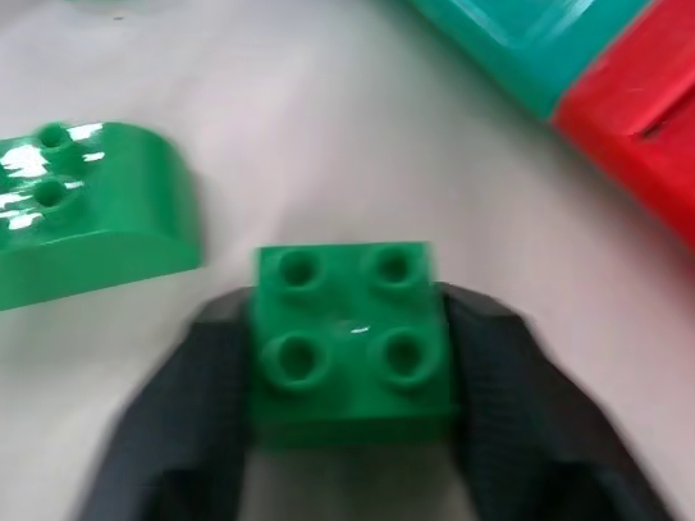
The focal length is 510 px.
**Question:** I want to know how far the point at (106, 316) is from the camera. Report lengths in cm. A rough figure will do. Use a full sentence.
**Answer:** The range from the camera to the point at (106, 316) is 10 centimetres.

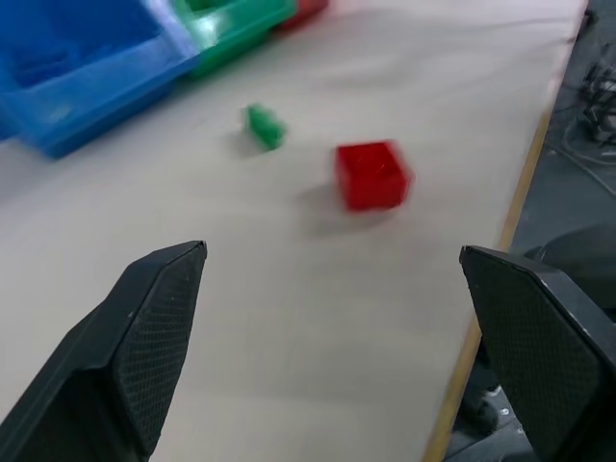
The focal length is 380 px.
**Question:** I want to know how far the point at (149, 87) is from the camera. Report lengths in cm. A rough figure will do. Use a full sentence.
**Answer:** The range from the camera to the point at (149, 87) is 23 centimetres.

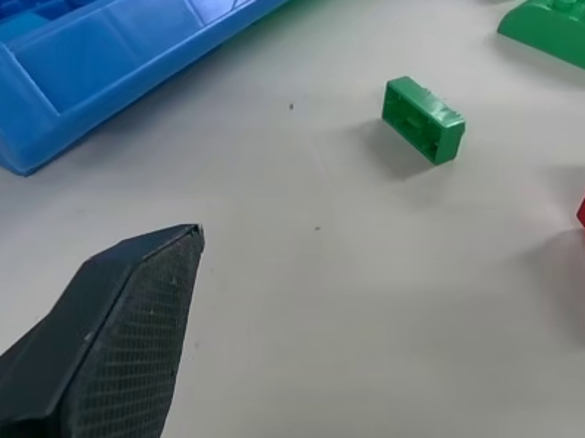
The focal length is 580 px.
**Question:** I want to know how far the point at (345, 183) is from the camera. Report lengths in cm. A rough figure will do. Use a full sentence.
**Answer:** The range from the camera to the point at (345, 183) is 18 centimetres.

